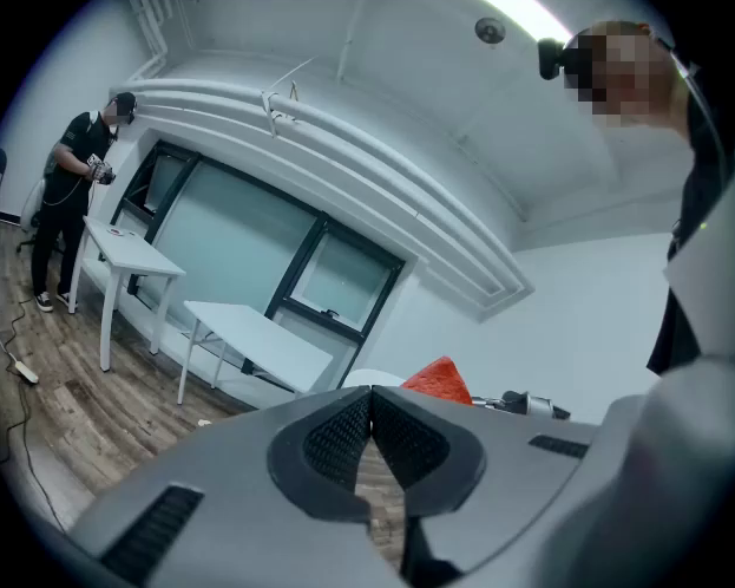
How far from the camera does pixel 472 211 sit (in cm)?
157.9

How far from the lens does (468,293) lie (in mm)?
1705

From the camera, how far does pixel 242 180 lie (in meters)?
1.370

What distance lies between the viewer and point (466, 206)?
1.559 metres

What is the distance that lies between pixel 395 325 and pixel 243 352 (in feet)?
3.651

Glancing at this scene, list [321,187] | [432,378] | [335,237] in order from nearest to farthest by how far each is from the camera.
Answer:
[432,378], [321,187], [335,237]

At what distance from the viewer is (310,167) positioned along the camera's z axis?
4.088 ft

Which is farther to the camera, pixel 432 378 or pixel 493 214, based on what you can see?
pixel 493 214

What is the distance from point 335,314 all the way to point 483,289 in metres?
1.582

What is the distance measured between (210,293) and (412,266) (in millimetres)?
1897

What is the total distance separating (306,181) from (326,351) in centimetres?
152.1

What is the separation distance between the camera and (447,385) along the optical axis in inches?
5.36

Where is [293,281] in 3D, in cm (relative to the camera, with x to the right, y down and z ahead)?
(-65.7, -11.1, 150.5)

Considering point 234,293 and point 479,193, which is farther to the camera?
point 479,193

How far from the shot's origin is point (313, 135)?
0.931 m

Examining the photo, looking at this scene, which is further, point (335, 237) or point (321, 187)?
point (335, 237)

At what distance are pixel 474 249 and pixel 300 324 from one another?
1.668 meters

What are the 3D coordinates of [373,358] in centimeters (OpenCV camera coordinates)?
(4.9, 53.6, 142.8)

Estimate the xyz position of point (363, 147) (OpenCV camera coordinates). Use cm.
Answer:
(-2.1, -86.7, 87.8)

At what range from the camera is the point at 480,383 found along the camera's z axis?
1.361 metres

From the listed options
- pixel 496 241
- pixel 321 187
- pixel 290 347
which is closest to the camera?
pixel 290 347

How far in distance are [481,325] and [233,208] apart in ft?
9.098

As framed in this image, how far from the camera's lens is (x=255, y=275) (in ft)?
4.810
